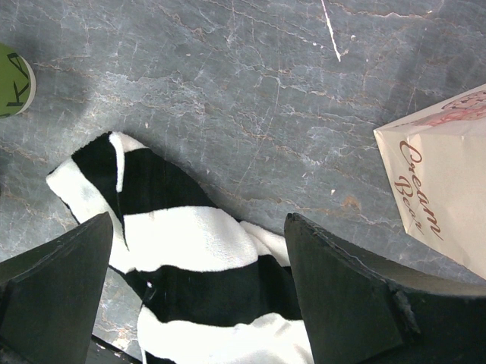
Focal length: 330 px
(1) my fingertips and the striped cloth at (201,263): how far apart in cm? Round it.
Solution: 14cm
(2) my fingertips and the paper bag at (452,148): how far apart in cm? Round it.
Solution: 18cm
